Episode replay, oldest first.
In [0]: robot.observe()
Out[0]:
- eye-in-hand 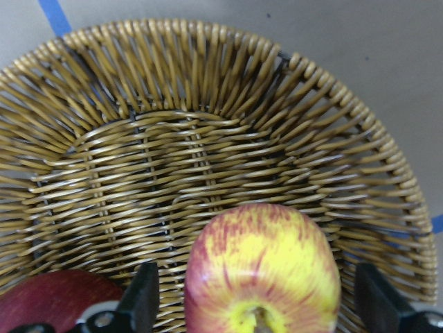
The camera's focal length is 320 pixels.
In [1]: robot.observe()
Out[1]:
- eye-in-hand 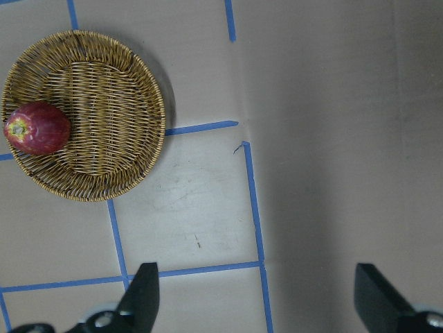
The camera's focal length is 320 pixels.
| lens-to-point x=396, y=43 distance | 47.3 cm. |
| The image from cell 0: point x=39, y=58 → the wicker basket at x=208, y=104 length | 8.2 cm. |
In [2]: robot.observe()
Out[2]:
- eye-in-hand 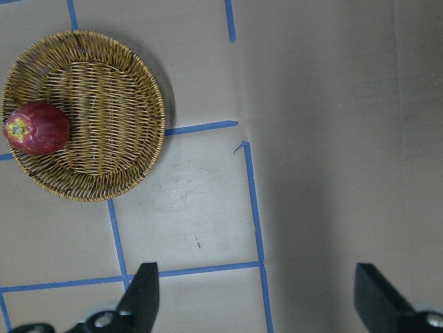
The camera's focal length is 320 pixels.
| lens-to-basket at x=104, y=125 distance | 49.8 cm. |
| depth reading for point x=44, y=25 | 49.0 cm. |
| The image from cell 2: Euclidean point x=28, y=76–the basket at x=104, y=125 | 12.8 cm. |
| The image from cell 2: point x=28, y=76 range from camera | 47.7 cm. |
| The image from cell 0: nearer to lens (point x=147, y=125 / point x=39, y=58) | Point x=39, y=58. |
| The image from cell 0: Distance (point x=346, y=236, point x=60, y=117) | 16.4 cm. |
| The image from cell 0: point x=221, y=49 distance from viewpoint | 14.8 cm. |
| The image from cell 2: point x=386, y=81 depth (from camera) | 48.0 cm. |
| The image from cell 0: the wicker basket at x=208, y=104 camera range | 17.1 cm. |
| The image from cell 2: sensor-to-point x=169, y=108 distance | 49.8 cm. |
